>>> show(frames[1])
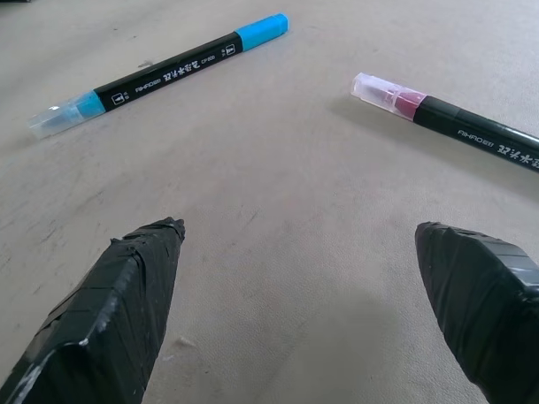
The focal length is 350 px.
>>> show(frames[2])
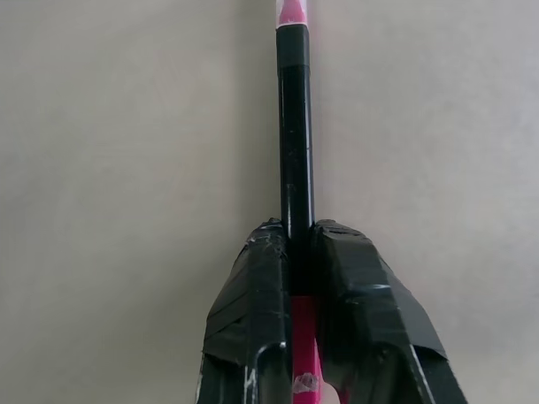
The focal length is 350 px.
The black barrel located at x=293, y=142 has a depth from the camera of 10 cm.
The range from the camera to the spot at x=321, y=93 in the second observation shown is 11 cm.
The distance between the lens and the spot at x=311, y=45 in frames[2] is 11 cm.
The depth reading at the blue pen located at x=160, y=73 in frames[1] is 18 cm.
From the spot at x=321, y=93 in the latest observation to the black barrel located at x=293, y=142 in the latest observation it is 2 cm.
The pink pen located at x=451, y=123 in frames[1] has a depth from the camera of 15 cm.
